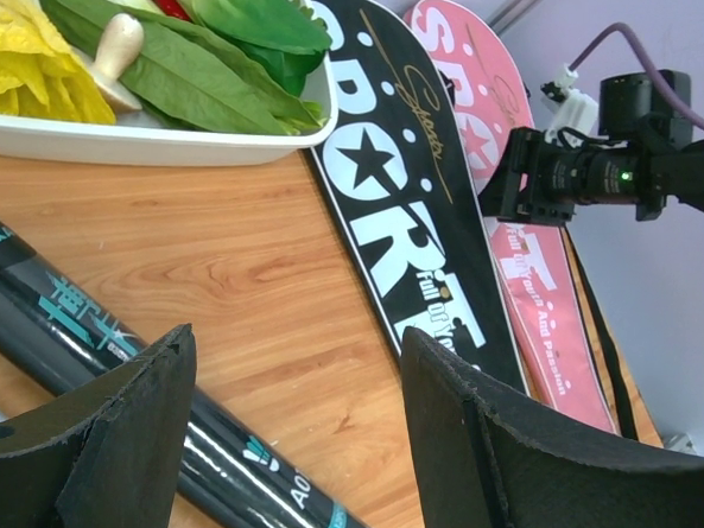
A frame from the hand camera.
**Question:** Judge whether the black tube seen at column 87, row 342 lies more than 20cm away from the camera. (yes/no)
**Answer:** yes

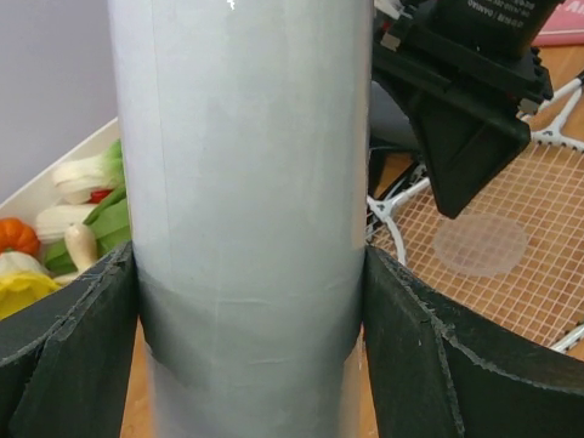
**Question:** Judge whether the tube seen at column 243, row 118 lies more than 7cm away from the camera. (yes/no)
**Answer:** yes

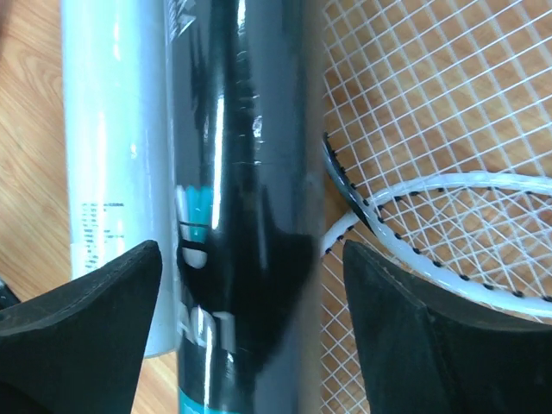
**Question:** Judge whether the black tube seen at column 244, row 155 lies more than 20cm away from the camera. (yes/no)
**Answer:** no

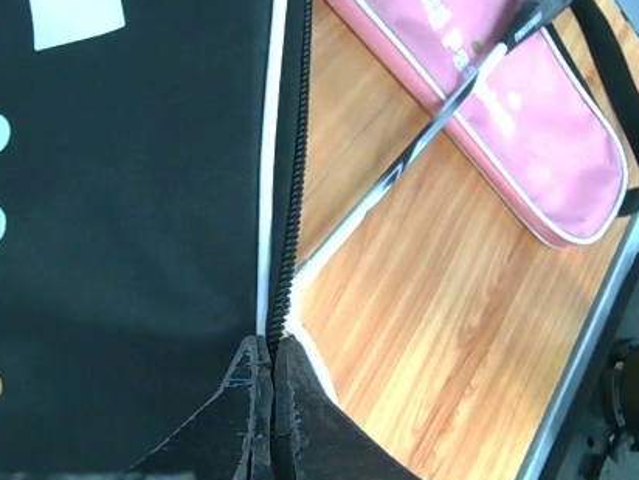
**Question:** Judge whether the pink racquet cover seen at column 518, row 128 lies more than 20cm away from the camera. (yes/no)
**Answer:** yes

